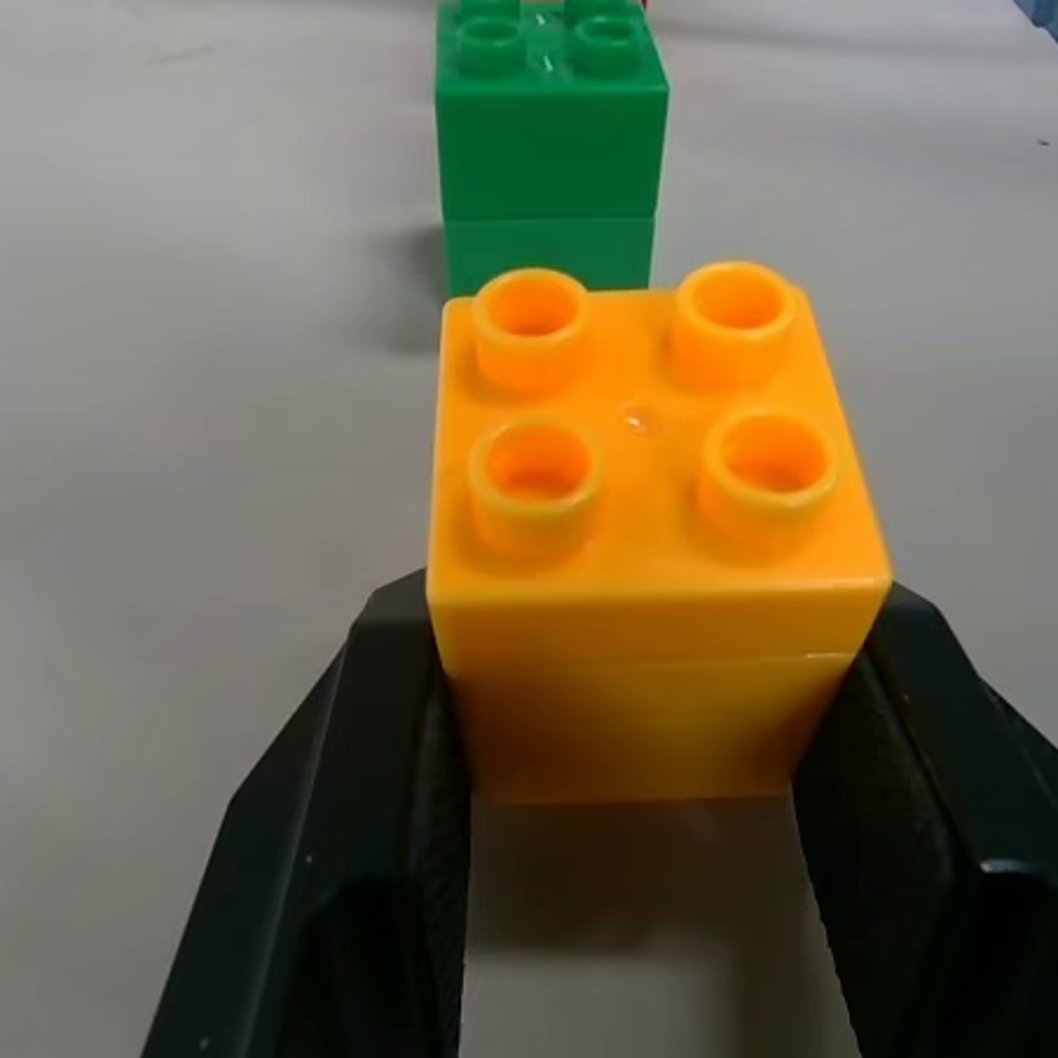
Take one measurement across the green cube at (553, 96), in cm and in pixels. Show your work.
Real span: about 3.0 cm
Edge pixels: (436, 98), (668, 95)
Apparent span = sqrt((668 - 436)^2 + (98 - 95)^2) = 232 px
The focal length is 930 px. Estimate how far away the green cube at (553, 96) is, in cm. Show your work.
Depth = focal length * real span / apparent span = 930 * 3.0 / 232 = 12.0 cm
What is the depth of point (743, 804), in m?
0.09
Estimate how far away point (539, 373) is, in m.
0.08
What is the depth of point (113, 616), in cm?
10.6
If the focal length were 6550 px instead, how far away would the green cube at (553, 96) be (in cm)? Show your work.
Depth = focal length * real span / apparent span = 6550 * 3.0 / 232 = 84.7 cm
